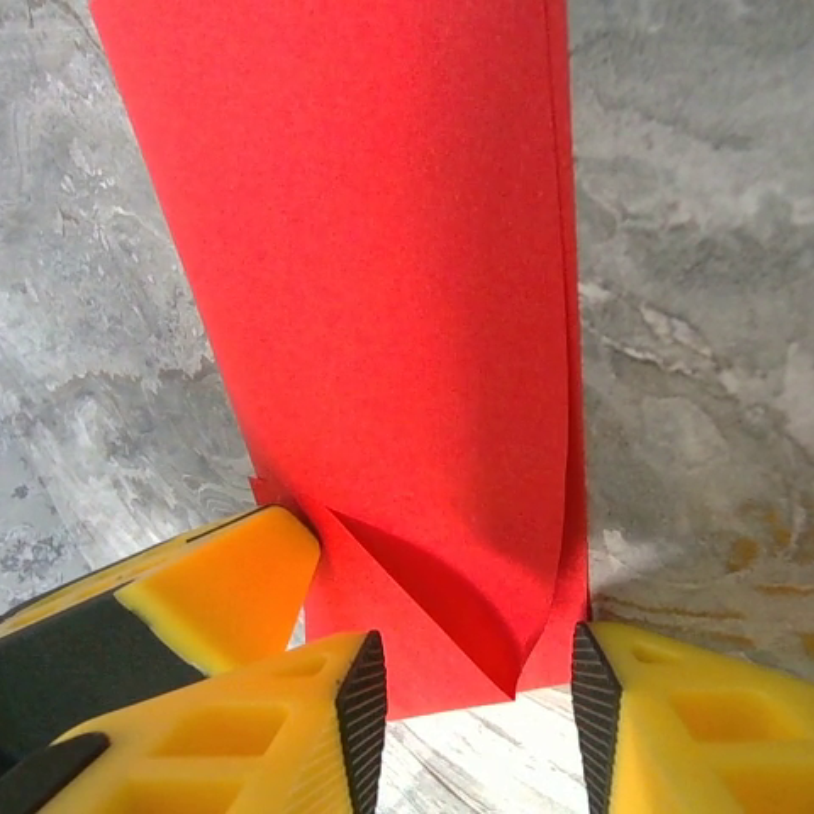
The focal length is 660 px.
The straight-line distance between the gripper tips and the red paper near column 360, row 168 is 6.8 centimeters.
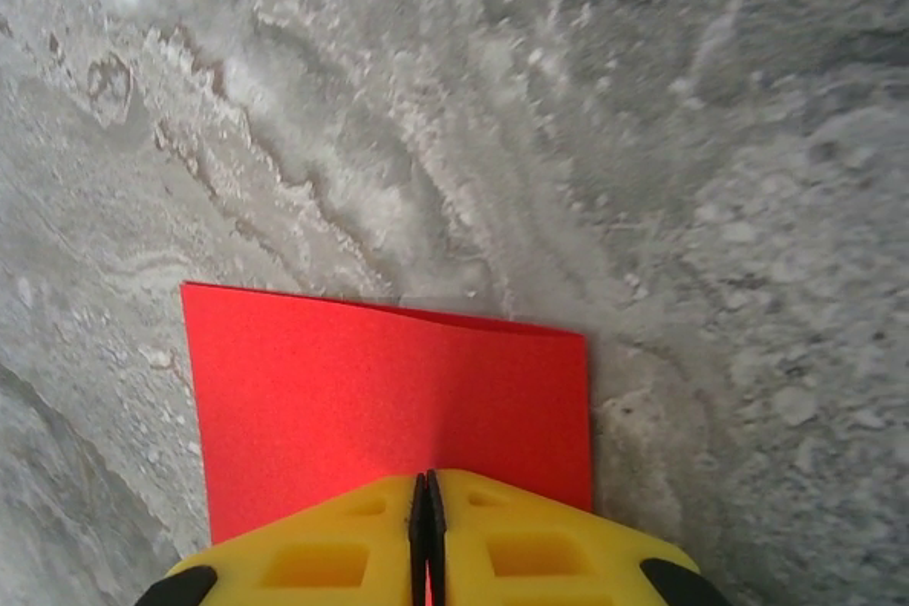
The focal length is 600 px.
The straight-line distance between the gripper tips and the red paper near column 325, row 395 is 2.7 centimeters.
